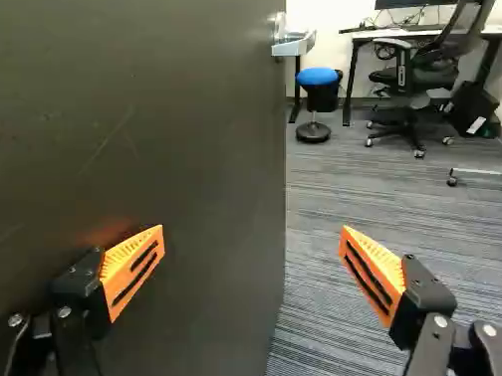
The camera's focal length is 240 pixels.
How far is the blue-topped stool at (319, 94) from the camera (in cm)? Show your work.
Physical span: about 61.1 cm
Edge pixels: (319, 68), (319, 142)
Apparent span = 142 - 68 = 74 px
Depth = focal length * physical span / apparent span = 240 * 61.1 / 74 = 198.2 cm
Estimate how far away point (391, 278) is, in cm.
12.2
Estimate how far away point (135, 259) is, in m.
0.152
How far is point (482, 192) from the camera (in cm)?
143.6
